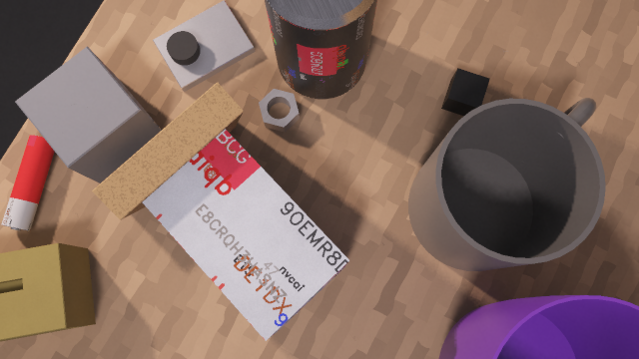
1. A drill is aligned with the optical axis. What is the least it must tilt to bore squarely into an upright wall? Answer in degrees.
79
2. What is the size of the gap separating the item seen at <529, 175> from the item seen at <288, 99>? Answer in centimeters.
9.3
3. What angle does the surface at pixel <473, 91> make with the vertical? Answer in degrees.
90
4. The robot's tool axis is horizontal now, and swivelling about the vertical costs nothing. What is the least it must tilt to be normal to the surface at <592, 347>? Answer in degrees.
4
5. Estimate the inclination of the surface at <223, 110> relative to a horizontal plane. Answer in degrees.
16
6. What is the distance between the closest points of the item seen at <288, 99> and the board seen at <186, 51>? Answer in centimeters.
3.7
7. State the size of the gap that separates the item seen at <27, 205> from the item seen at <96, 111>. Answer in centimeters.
0.5
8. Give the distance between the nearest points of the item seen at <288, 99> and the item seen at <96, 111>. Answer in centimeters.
7.2
